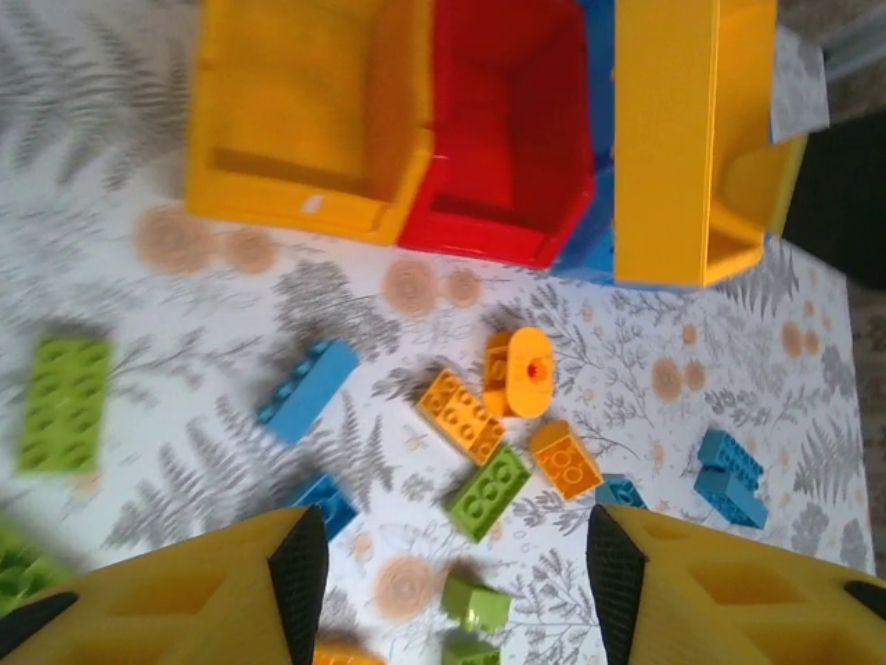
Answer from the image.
Query: Is the green brick seen at x=72, y=367 positioned on the right or on the left of the small blue brick seen at x=321, y=491, as seen in the image?
Result: left
Query: The small blue brick seen at x=321, y=491 doesn't move. Which direction in the frame, up or down, does the green brick seen at x=72, y=367 have to travel to reach it?
Result: down
Query: To reach the green brick seen at x=72, y=367, does the orange lego seen at x=447, y=405 need to go left or right, judging by the image?
Result: left
Query: Does pushing the gripper 8 cm ahead make its fingertips overshoot the small blue brick seen at x=321, y=491?
Result: no
